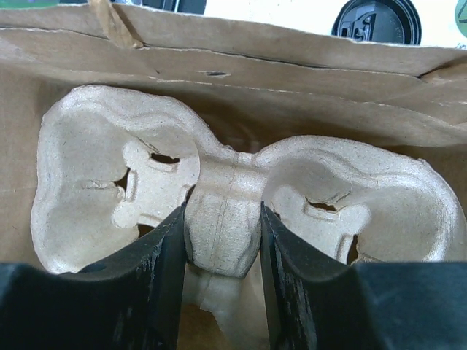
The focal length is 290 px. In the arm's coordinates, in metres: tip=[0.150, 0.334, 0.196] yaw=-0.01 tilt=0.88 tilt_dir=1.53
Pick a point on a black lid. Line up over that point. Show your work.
Black lid: at (381, 21)
Going straight down, the gripper lands at: (223, 214)
Error right in the picture ~ 0.172 m
Error up in the picture ~ 0.187 m
Picture right, in the arm's axes = (cos(yaw), sin(yaw)) = (cos(-0.01), sin(-0.01)) = (1.000, -0.010)
Picture up, in the arm's axes = (-sin(yaw), cos(yaw)) = (0.010, 1.000)
Move = error right * picture right + error up * picture up = 0.172 * (1.000, -0.010) + 0.187 * (0.010, 1.000) = (0.174, 0.185) m
Goal = tip + move = (0.150, 0.334) + (0.174, 0.185) = (0.324, 0.519) m
Length of the move = sqrt(0.174**2 + 0.185**2) = 0.254 m
Lined up before the move (within 0.02 m)? 0.254 >= 0.02, so no
